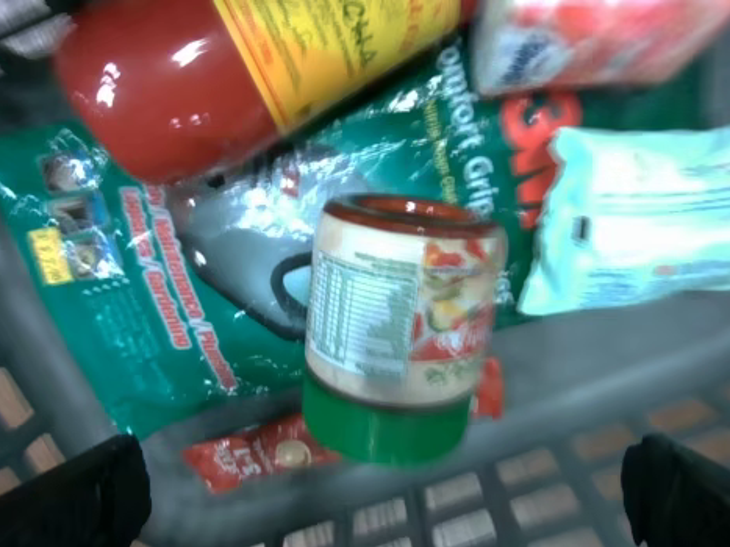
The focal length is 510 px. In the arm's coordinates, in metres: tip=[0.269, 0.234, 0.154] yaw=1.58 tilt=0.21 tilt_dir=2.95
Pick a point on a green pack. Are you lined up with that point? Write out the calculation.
Green pack: pixel (168, 268)
Going straight down, the gripper lands at: (382, 342)
Error right in the image ≈ -0.084 m
Error up in the image ≈ 0.012 m
Image right, in the arm's axes = (cos(yaw), sin(yaw)) = (cos(1.58), sin(1.58)) = (-0.009, 1.000)
Image up, in the arm's axes = (-sin(yaw), cos(yaw)) = (-1.000, -0.009)
Move = error right · image right + error up · image up = -0.084 · (-0.009, 1.000) + 0.012 · (-1.000, -0.009) = (-0.011, -0.084) m
Goal = tip + move = (0.269, 0.234) + (-0.011, -0.084) = (0.258, 0.150) m
Distance to move = √((-0.011)² + (-0.084)²) = 0.085 m
Lined up (within 0.02 m)? 0.085 ≥ 0.02, so no
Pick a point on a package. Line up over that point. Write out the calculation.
Package: pixel (685, 211)
Going straight down, the gripper lands at: (382, 342)
Error right in the image ≈ 0.113 m
Error up in the image ≈ 0.037 m
Image right, in the arm's axes = (cos(yaw), sin(yaw)) = (cos(1.58), sin(1.58)) = (-0.009, 1.000)
Image up, in the arm's axes = (-sin(yaw), cos(yaw)) = (-1.000, -0.009)
Move = error right · image right + error up · image up = 0.113 · (-0.009, 1.000) + 0.037 · (-1.000, -0.009) = (-0.038, 0.113) m
Goal = tip + move = (0.269, 0.234) + (-0.038, 0.113) = (0.231, 0.347) m
Distance to move = √((-0.038)² + 0.113²) = 0.119 m
Lined up to begin with (within 0.02 m)? 0.119 ≥ 0.02, so no
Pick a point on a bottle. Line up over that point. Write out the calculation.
Bottle: pixel (199, 77)
Going straight down, the gripper lands at: (382, 342)
Error right in the image ≈ -0.053 m
Error up in the image ≈ 0.077 m
Image right, in the arm's axes = (cos(yaw), sin(yaw)) = (cos(1.58), sin(1.58)) = (-0.009, 1.000)
Image up, in the arm's axes = (-sin(yaw), cos(yaw)) = (-1.000, -0.009)
Move = error right · image right + error up · image up = -0.053 · (-0.009, 1.000) + 0.077 · (-1.000, -0.009) = (-0.077, -0.054) m
Goal = tip + move = (0.269, 0.234) + (-0.077, -0.054) = (0.192, 0.180) m
Distance to move = √((-0.077)² + (-0.054)²) = 0.094 m
Lined up to begin with (within 0.02 m)? 0.094 ≥ 0.02, so no
